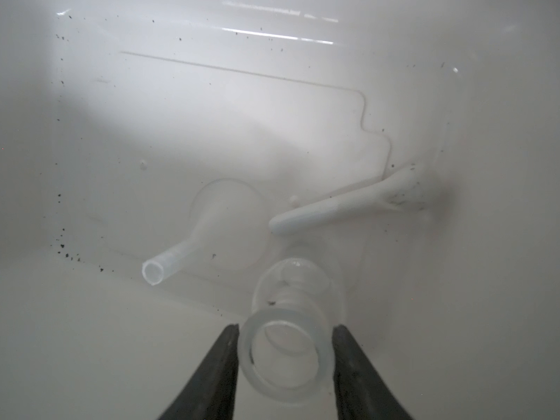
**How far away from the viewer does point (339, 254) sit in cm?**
roughly 15.5 centimetres

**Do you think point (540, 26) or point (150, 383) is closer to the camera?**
point (540, 26)

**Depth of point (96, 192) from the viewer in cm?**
roughly 18.7 centimetres

